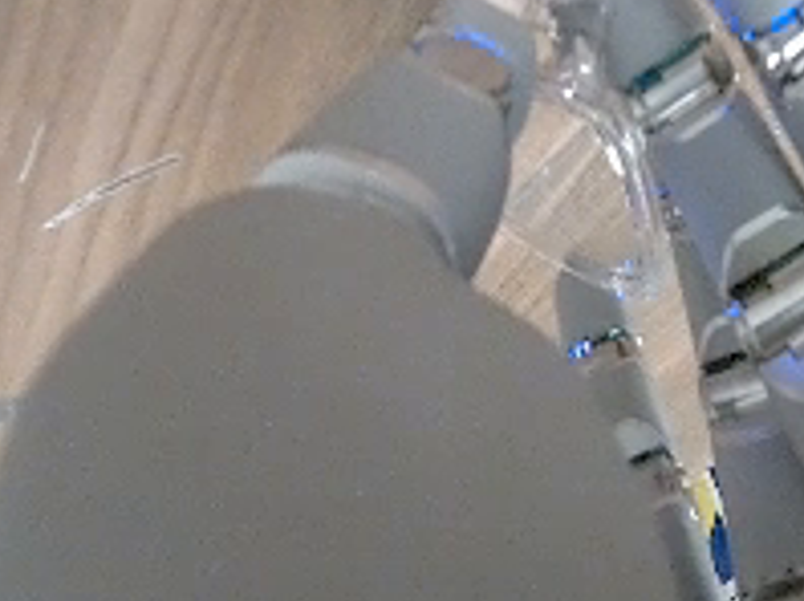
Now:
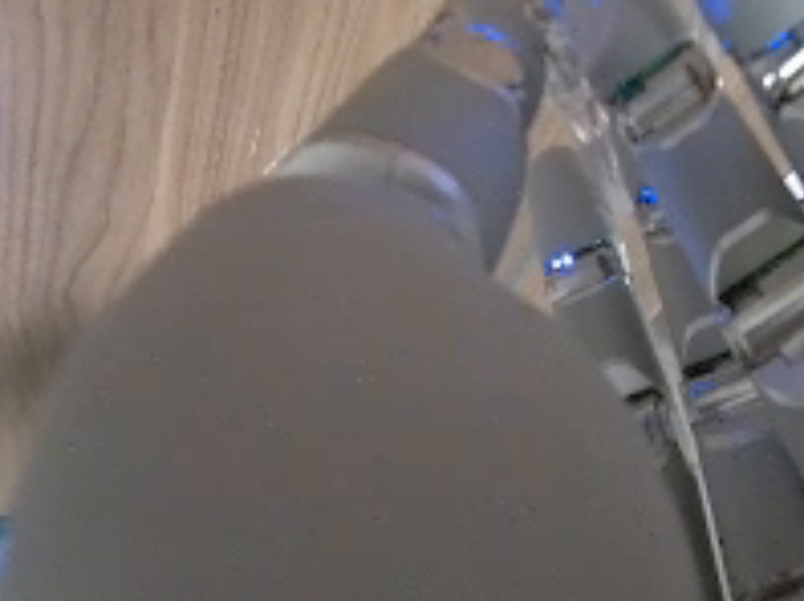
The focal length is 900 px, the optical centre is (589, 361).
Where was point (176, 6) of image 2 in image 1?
out of view
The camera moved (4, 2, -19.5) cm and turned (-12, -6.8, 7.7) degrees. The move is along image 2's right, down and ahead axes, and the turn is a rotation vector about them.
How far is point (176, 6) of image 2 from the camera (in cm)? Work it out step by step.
In image 1: out of view, so can't triangulate
Depth ≈ 32.2 cm
